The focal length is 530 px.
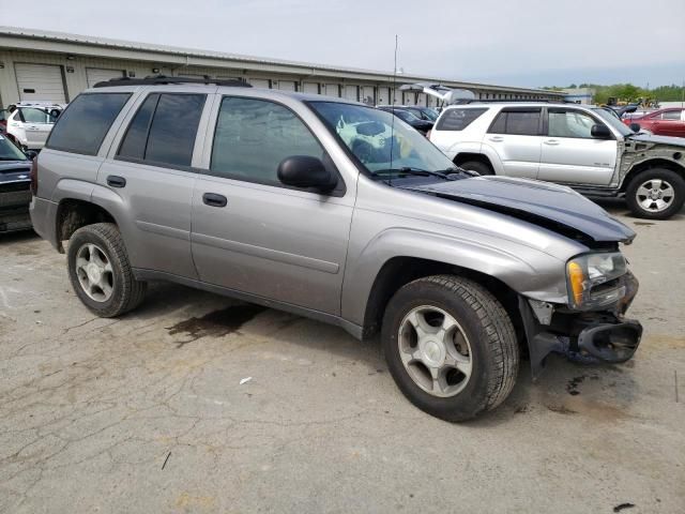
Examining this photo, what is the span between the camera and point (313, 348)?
3.77 meters

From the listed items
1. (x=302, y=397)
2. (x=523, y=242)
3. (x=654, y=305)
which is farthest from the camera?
(x=654, y=305)

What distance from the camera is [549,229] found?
107 inches

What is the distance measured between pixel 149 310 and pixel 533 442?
10.6ft

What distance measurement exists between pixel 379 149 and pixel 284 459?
79.5 inches

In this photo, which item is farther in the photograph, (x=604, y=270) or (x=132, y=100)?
(x=132, y=100)

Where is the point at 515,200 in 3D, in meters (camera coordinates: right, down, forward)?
(1.02, -0.33, 3.10)

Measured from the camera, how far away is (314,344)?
384cm

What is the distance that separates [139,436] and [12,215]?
5.43m

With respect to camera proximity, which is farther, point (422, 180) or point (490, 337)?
point (422, 180)

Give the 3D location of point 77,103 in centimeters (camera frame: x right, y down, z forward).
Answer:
(-228, -132, 452)

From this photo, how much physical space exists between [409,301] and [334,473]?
3.17 feet

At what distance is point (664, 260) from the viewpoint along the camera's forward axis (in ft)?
19.7

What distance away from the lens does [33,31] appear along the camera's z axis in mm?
21281

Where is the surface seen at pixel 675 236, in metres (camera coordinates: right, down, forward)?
(4.62, -0.29, 7.29)

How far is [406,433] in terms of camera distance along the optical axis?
277 cm

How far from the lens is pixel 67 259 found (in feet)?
14.5

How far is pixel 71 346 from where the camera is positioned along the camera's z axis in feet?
12.4

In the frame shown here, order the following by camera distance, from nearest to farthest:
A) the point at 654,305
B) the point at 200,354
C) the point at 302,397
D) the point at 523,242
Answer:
the point at 523,242 → the point at 302,397 → the point at 200,354 → the point at 654,305

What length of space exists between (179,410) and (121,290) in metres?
1.52

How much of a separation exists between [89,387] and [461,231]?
7.91 feet

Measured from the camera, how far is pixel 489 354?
264 centimetres

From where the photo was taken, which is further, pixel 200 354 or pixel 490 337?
pixel 200 354
